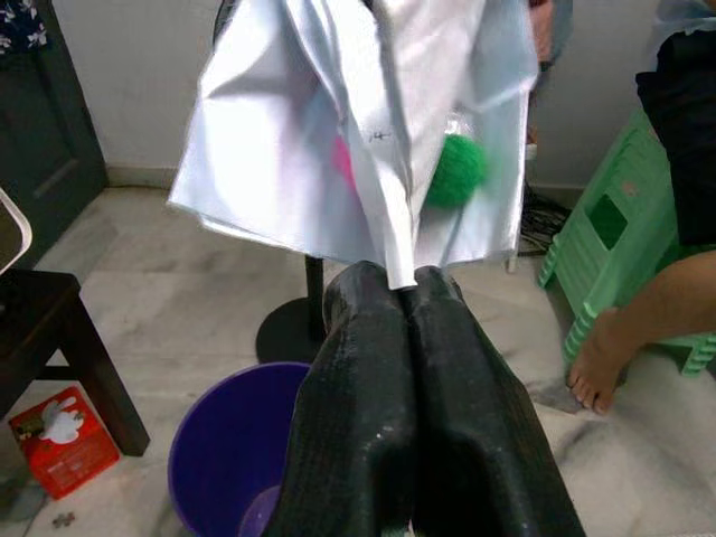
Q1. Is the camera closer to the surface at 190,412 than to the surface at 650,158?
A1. yes

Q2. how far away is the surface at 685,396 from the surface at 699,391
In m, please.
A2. 0.047 m

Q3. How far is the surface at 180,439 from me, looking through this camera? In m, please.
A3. 0.588 m

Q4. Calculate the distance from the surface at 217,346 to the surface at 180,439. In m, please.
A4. 0.490 m

